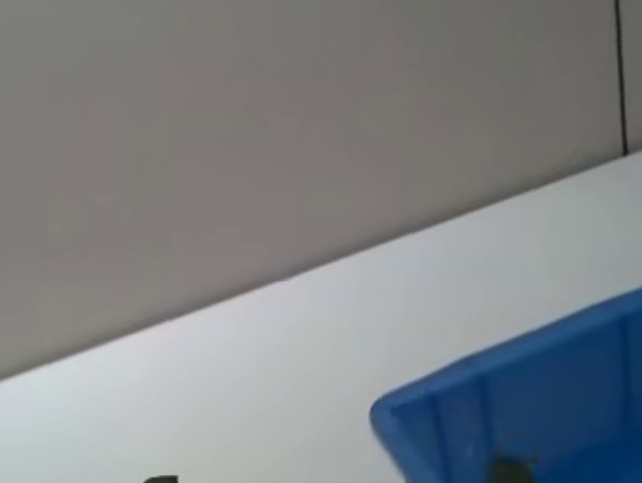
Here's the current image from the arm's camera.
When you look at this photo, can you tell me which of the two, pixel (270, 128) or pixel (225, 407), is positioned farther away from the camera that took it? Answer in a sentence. Of pixel (270, 128) and pixel (225, 407), the one with the larger depth is pixel (270, 128).
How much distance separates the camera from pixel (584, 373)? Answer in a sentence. From where the picture was taken, pixel (584, 373) is about 33.9 cm away.
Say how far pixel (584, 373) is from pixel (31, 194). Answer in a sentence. Measured point to point, pixel (584, 373) and pixel (31, 194) are 36.7 cm apart.
